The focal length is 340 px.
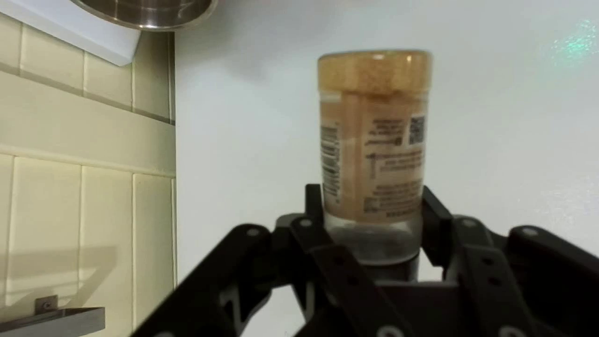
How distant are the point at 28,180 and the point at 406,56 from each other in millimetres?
511

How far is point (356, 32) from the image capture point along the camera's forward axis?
0.471 meters

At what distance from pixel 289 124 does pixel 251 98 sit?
0.272ft

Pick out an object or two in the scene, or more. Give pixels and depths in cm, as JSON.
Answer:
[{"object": "spice bottle", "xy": [374, 149], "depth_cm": 12.4}]

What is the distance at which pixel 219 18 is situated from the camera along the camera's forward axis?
577mm

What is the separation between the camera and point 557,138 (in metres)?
0.360

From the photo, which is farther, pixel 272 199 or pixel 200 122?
pixel 200 122

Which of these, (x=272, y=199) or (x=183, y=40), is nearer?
(x=272, y=199)

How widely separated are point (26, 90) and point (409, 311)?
552 millimetres

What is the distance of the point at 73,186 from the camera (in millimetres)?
491

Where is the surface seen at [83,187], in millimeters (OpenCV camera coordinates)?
(-320, 26, 504)

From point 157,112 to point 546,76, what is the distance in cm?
60.1

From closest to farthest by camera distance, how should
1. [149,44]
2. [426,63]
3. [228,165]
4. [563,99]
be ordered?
[426,63]
[563,99]
[228,165]
[149,44]

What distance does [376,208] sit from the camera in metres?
0.130

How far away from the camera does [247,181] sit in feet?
1.755

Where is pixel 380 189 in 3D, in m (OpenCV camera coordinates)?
(0.029, 0.007, 0.128)

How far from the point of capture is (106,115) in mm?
545

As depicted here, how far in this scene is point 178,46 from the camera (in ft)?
2.023
